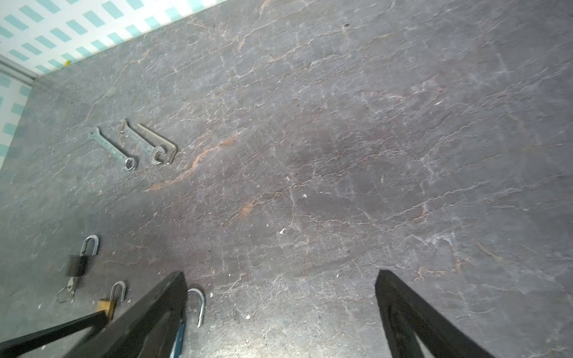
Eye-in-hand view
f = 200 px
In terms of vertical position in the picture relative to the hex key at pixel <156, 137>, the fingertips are further down.
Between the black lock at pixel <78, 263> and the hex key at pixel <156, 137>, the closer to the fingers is the hex key.
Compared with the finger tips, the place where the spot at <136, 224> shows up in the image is higher.
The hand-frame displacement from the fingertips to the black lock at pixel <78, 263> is 12.4 inches left, 6.8 inches down and 6.3 inches forward.
